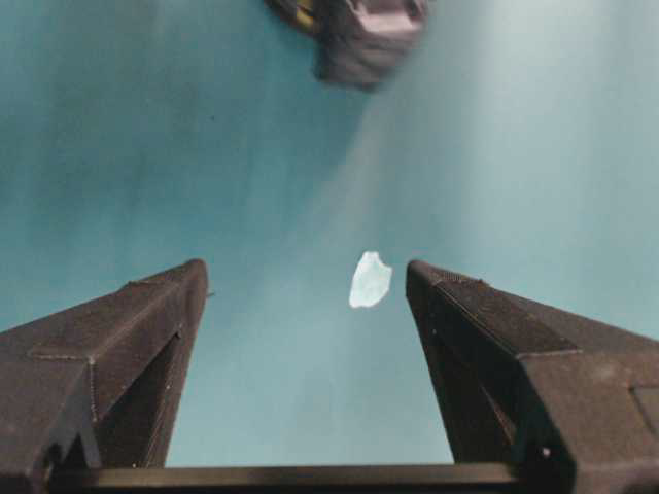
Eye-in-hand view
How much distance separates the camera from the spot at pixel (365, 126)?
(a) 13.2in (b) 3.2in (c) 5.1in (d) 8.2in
d

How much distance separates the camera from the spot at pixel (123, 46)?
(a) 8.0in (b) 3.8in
a

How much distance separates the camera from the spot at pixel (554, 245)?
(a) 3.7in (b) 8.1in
b

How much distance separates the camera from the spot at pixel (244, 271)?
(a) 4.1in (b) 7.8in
b

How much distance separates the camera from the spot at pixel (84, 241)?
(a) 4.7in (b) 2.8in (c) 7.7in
c

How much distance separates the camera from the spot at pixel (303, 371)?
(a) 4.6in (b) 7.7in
b

